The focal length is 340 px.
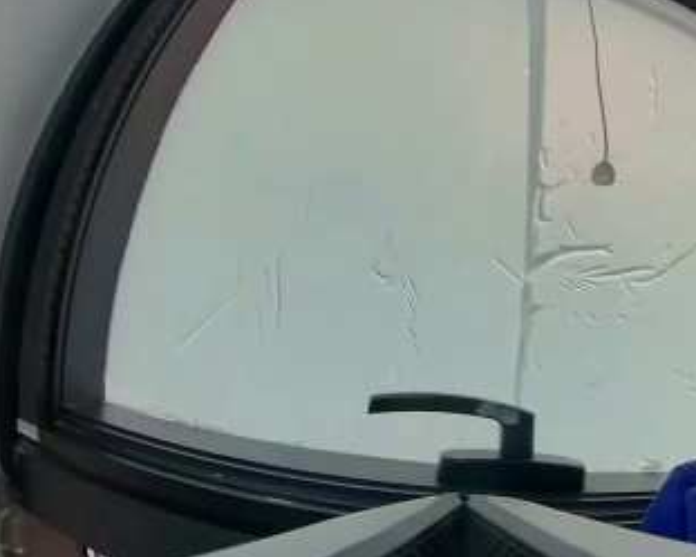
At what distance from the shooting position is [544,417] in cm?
24.1

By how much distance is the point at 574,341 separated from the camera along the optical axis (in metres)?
0.251

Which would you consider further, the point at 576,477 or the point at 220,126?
the point at 220,126

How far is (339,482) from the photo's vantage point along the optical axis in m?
0.215

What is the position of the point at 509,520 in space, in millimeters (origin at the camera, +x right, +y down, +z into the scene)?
(41, 67, 71)

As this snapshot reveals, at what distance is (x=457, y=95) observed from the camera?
0.330m

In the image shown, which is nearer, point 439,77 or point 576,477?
point 576,477

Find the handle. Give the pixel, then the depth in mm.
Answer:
(515, 435), 201 mm

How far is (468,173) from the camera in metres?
0.306

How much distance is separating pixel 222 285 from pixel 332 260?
105mm

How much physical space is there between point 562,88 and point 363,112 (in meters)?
0.223

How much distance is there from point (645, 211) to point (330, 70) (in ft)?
1.215

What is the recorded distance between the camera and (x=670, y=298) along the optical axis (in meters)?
0.239

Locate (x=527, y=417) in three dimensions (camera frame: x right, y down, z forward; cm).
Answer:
(12.4, 9.8, 20.2)

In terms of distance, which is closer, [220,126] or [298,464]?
[298,464]

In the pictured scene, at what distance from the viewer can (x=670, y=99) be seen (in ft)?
0.951

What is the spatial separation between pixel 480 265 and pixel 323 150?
18.7 centimetres

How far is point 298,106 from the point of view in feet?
1.171
